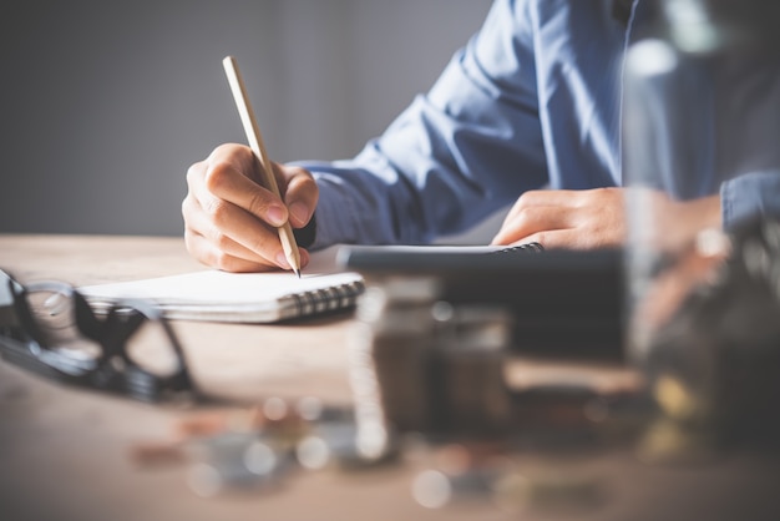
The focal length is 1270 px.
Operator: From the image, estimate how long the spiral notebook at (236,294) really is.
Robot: ~205 millimeters
